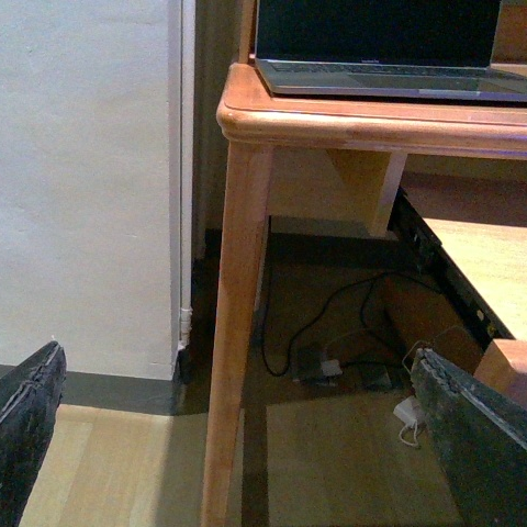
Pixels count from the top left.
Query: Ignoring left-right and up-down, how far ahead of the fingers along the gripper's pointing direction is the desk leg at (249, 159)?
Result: That'd be 28.7 centimeters.
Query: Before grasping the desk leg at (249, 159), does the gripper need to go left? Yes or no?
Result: No
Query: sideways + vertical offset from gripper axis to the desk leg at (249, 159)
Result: Shift 3.4 centimeters right and 3.5 centimeters down.
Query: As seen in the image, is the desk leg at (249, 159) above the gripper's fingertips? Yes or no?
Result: Yes.
